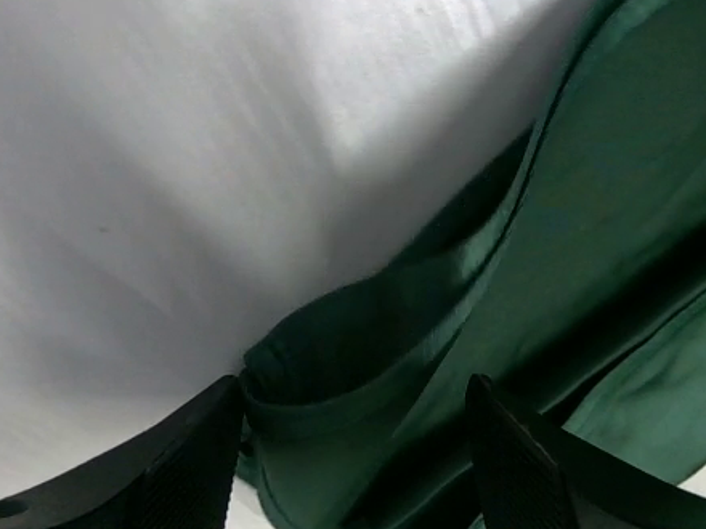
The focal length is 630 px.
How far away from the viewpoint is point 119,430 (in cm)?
14.6

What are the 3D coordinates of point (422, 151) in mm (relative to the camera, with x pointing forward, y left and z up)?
(139, -15, 24)

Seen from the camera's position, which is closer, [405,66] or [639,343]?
[405,66]

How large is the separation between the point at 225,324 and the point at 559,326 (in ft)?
0.30

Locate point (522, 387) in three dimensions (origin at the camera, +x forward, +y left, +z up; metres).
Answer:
(0.178, -0.049, -0.035)

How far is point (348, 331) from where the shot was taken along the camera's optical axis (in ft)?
0.50

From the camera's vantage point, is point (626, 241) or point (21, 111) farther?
point (626, 241)

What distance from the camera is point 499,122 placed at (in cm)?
14.2

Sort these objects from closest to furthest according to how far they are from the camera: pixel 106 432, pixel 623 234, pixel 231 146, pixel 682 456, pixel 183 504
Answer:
pixel 183 504 → pixel 231 146 → pixel 106 432 → pixel 623 234 → pixel 682 456

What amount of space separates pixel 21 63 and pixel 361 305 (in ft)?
0.27

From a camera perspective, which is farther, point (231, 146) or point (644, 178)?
point (644, 178)

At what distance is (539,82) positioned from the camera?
0.14m

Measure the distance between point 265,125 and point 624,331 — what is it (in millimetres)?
116

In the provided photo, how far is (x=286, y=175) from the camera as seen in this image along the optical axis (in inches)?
5.15

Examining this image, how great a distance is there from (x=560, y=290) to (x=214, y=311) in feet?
0.30

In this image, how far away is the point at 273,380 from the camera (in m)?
0.15

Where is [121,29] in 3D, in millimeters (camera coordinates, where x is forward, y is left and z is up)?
(108, 39, 39)

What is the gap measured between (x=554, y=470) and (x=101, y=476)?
0.06 metres

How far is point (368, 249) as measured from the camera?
0.479 feet

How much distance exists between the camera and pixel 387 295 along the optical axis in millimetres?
151

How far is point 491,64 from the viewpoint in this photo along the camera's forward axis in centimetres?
13.4

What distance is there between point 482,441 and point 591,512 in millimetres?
60

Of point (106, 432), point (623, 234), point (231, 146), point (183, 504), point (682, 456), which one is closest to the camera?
point (183, 504)
